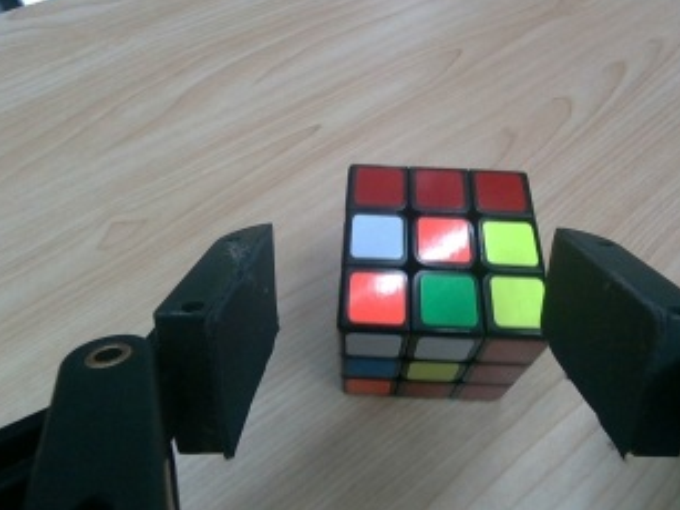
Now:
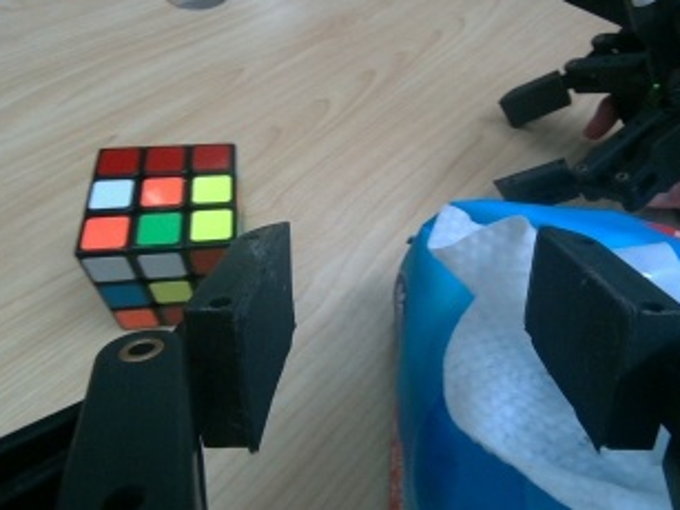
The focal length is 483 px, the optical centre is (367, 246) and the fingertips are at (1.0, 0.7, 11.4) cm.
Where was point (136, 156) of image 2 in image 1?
[400, 180]
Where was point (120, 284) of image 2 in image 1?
[375, 360]
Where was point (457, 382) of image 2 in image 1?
out of view
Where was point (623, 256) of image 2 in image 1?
out of view
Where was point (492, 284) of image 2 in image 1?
out of view
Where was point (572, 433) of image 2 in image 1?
out of view
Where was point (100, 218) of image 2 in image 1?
[366, 273]
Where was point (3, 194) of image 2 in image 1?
[200, 189]
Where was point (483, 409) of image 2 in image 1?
out of view
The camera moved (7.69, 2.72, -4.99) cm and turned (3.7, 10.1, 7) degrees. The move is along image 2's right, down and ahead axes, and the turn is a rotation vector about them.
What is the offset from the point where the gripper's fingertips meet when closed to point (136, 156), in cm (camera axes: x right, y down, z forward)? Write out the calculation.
Same point in image 1: (400, 180)
Lens distortion: small
Corrected for the turn = (400, 180) rotated by (-3.7, -10.1, -7) degrees = (308, 213)
Parallax in x = 308 - 136 = 172 px
Pixels from centre = 308 - 367 = -59 px
Depth = (focal length · move right - pixels from centre · move ahead) / parallax = (483 · 7.69 - (-59) · (-4.99)) / 172 = (3714.27 - 294.41) / 172 = 3419.86 / 172 = 19.9 cm
Right of the camera = (x - centre x) · depth / focal length = (136 - 367) · 19.9 / 483 = -9.5 cm
Down from the camera = (y - centre y) · depth / focal length = (156 - 246) · 19.9 / 483 = -3.7 cm
Offset = (right, down, depth) - fingertips = (-9.5, -3.7, 19.9) - (1.0, 0.7, 11.4) = (-10.5, -4.4, 8.5) cm
Between the fingers? no
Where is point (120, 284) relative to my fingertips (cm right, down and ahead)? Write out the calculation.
Same point in image 1: (375, 360)
Lens distortion: small
Corrected for the turn = (375, 360) rotated by (-3.7, -10.1, -7) degrees = (305, 398)
Parallax in x = 305 - 120 = 185 px
Pixels from centre = 305 - 367 = -62 px
Depth = (focal length · move right - pixels from centre · move ahead) / parallax = (483 · 7.69 - (-62) · (-4.99)) / 185 = (3714.27 - 309.38) / 185 = 3404.89 / 185 = 18.4 cm
Right of the camera = (x - centre x) · depth / focal length = (120 - 367) · 18.4 / 483 = -9.4 cm
Down from the camera = (y - centre y) · depth / focal length = (284 - 246) · 18.4 / 483 = 1.4 cm
Offset = (right, down, depth) - fingertips = (-9.4, 1.4, 18.4) - (1.0, 0.7, 11.4) = (-10.4, 0.7, 7.0) cm
Between the fingers? no
